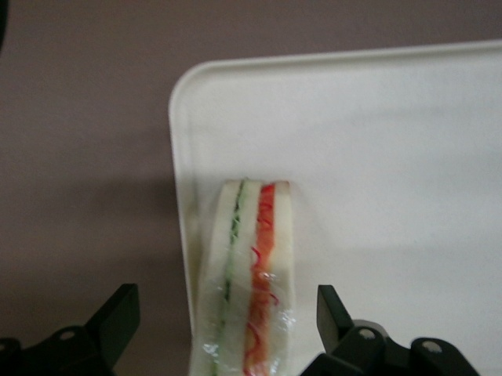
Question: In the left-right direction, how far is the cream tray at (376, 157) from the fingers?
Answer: 10.2 cm right

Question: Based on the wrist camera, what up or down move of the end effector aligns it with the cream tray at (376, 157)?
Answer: 6.7 cm up

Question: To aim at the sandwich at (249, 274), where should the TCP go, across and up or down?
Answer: 1.0 cm right, then 0.2 cm up

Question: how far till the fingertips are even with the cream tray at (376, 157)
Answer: 6.9 cm

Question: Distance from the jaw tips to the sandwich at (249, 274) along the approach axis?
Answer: 1.4 cm

